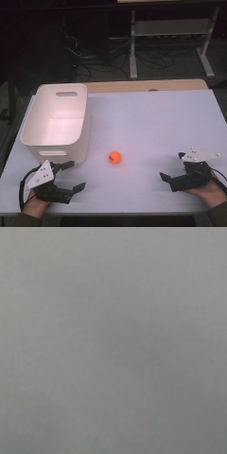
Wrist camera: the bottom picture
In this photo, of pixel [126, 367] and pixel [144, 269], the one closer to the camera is pixel [126, 367].
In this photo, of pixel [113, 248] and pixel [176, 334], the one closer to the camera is pixel [176, 334].
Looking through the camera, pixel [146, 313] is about 17 centimeters away.
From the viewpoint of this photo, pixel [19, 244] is 19 centimeters away.
